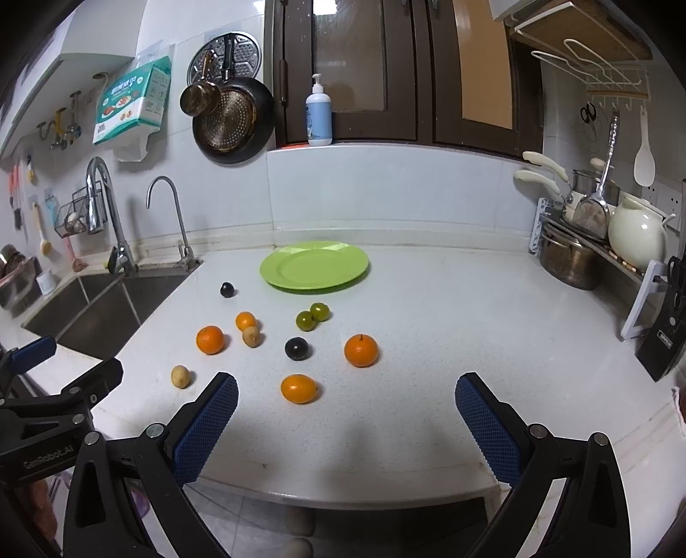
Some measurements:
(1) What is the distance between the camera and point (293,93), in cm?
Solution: Close to 51.9 cm.
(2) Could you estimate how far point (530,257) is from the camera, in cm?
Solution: 60.1 cm from the camera.
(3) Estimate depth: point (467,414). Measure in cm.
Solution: The camera is 9.3 cm from point (467,414).
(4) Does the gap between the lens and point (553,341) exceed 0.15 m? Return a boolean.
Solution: true
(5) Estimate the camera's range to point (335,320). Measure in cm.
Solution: 39.2 cm.
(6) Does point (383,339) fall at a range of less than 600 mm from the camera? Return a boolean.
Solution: true
